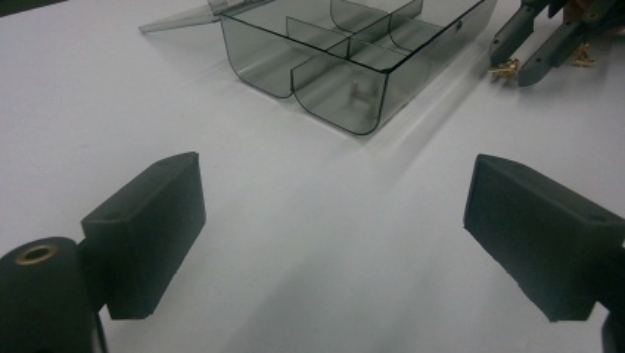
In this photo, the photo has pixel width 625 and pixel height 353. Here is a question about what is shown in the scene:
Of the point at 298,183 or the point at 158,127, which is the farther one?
the point at 158,127

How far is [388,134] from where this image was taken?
0.190 metres

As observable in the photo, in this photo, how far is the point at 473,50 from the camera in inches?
10.67

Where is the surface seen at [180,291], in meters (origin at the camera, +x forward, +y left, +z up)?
(0.122, 0.051, -0.044)

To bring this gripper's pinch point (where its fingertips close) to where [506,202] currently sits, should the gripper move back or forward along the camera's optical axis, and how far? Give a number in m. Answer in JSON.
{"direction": "back", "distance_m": 0.032}

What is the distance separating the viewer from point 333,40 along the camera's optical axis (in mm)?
231

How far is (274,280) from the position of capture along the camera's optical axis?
0.414ft

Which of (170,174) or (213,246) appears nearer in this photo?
(170,174)

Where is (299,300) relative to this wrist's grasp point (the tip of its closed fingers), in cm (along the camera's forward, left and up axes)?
(0.9, 1.5, -4.5)

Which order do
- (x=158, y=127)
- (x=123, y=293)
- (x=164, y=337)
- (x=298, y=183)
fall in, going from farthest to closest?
1. (x=158, y=127)
2. (x=298, y=183)
3. (x=164, y=337)
4. (x=123, y=293)

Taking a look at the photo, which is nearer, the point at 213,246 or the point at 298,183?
the point at 213,246

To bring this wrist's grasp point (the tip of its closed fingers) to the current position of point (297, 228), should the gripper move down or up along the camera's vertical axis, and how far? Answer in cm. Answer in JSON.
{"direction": "down", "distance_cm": 2.1}

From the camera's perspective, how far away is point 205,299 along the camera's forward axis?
12.0 cm

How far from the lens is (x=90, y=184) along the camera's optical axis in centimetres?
16.0

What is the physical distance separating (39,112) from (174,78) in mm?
86

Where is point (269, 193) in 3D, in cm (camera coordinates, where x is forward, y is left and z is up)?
(15.8, 2.2, -0.8)

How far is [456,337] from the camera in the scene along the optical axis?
112 mm

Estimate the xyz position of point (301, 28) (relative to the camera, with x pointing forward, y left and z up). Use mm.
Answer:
(244, 9, 113)

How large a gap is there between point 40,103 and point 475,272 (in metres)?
0.273

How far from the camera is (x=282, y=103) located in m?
0.212

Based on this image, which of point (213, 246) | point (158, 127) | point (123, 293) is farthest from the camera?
point (158, 127)

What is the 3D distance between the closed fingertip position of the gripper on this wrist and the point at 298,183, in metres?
0.054

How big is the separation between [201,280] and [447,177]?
12.8 cm

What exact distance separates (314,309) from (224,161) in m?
0.094

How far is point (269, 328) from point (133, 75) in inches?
8.42

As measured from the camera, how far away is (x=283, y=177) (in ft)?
0.544

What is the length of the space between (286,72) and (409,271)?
0.132 metres
